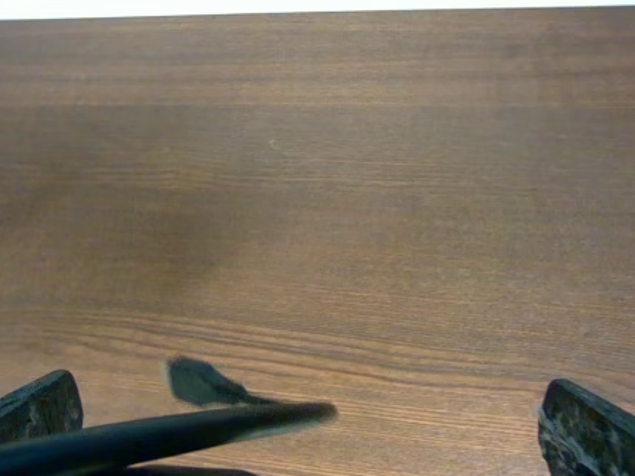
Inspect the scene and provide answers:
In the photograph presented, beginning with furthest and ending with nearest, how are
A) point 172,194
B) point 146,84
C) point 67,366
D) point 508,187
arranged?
point 146,84
point 172,194
point 508,187
point 67,366

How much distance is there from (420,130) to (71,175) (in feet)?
1.19

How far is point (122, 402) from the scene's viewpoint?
376mm

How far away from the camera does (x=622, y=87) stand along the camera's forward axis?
0.46 m

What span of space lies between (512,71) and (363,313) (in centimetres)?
30.3

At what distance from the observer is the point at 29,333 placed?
412mm

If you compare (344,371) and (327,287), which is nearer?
(344,371)

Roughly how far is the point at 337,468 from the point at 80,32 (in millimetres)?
586

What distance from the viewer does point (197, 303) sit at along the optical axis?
1.338ft

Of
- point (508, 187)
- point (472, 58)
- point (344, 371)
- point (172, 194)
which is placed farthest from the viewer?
point (472, 58)

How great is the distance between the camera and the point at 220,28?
0.56 meters

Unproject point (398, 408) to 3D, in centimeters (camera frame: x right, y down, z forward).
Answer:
(6.1, 12.8, 35.3)

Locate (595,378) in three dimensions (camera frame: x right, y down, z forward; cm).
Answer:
(20.7, 10.4, 34.8)

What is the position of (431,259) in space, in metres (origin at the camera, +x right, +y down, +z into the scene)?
(0.098, 0.019, 0.403)

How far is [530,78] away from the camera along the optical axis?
480mm

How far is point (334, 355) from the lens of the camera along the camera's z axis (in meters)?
0.38

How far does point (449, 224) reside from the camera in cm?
41.6

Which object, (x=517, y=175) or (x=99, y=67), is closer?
(x=517, y=175)

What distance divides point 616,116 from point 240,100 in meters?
0.38

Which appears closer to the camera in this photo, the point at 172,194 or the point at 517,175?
the point at 517,175

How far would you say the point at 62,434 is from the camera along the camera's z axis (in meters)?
0.09

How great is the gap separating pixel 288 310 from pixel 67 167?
0.957 ft

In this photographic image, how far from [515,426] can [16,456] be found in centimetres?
34.3
